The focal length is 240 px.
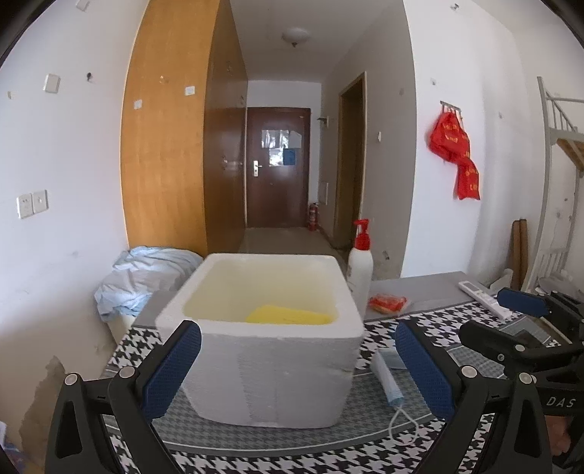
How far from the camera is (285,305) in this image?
32.6cm

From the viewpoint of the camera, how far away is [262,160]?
143.84 inches

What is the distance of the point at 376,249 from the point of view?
186.5 centimetres

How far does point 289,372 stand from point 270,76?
3.99 metres

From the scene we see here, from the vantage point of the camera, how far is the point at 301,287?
0.32m

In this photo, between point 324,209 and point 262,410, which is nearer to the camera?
point 262,410

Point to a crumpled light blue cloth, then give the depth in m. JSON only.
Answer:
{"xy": [143, 278], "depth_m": 1.047}

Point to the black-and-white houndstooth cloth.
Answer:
(295, 461)

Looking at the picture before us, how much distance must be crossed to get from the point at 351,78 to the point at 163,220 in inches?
92.29

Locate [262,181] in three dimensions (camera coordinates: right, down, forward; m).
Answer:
(-0.486, -0.916, 3.754)

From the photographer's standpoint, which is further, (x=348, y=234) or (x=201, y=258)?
(x=348, y=234)

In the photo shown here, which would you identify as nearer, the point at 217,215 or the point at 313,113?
the point at 217,215

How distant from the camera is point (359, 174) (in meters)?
2.37

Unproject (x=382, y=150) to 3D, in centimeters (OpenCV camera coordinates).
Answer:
(70.5, -69.1, 168.0)

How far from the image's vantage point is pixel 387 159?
161.6cm

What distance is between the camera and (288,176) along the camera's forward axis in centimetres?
378.2

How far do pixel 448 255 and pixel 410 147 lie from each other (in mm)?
844

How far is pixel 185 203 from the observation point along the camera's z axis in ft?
4.27

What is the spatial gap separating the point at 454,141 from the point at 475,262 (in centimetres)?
107.0
